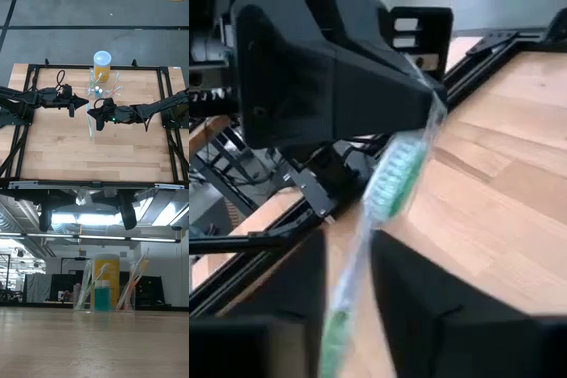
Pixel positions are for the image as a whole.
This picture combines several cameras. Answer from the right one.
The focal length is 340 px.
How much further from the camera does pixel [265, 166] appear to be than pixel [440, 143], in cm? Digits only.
194.3
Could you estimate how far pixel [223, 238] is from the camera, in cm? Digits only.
48.3
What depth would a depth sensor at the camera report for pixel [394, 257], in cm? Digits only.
8.6
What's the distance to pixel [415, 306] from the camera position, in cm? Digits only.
7.1
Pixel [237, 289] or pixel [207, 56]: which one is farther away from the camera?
pixel [237, 289]
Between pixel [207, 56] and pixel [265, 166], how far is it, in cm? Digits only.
246.8
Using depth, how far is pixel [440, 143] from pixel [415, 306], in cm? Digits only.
48.2
